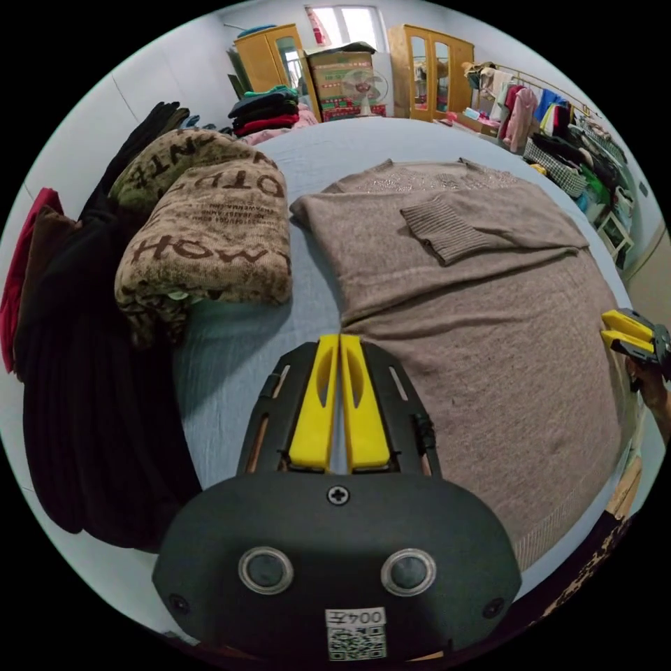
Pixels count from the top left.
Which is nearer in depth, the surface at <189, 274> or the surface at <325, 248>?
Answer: The surface at <189, 274>.
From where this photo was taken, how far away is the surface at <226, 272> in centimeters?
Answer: 14.2 cm.
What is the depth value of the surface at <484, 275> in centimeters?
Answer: 17.8 cm.
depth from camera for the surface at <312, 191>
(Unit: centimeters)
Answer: 27.5 cm.
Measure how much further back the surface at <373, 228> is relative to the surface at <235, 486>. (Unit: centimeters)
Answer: 16.9 cm.
